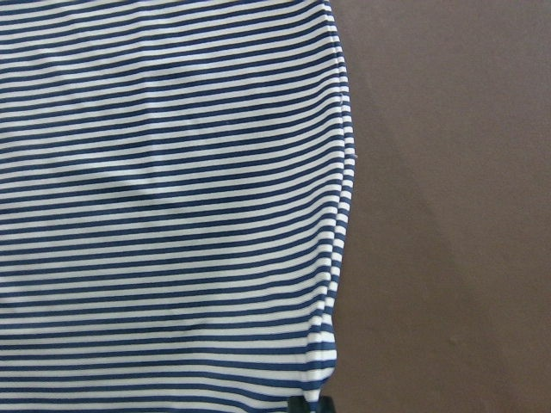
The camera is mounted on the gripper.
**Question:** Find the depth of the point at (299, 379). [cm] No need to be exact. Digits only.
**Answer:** 18

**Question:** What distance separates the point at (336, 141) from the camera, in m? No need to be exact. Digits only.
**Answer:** 0.21

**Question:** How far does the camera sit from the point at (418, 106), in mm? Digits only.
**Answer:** 218

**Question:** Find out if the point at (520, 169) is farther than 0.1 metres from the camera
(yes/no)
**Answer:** yes

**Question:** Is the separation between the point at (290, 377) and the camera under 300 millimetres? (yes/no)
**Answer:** yes

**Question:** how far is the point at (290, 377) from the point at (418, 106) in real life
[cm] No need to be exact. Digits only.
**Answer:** 16

